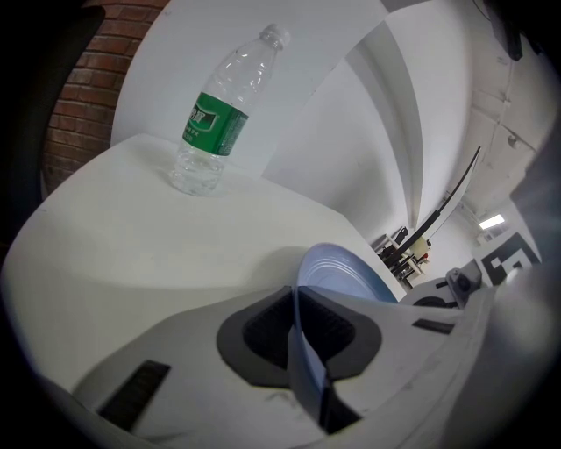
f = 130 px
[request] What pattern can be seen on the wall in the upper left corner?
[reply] It has a pattern of reddish-brown bricks.
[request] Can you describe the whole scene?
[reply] A wide-angle view looks past a gripper with black pads toward a white tabletop, with a blue plate at the gripper and a clear plastic bottle standing on the table. Behind the table are white surfaces and a brick wall, and a cluttered area of the room is visible in the distance on the right.
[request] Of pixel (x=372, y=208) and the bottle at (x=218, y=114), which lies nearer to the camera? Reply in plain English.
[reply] Of pixel (x=372, y=208) and the bottle at (x=218, y=114), the camera is closer to the bottle at (x=218, y=114).
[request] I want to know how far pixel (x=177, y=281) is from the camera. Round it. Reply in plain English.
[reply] From the viewpoint of this photo, pixel (x=177, y=281) is 8 centimetres away.
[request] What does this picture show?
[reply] A robot gripper holds a blue plate by its edge over a white table where a clear plastic bottle with a green label stands.
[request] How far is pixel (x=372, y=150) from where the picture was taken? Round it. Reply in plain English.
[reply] The estimated depth of pixel (x=372, y=150) from the camera is 68 centimetres.
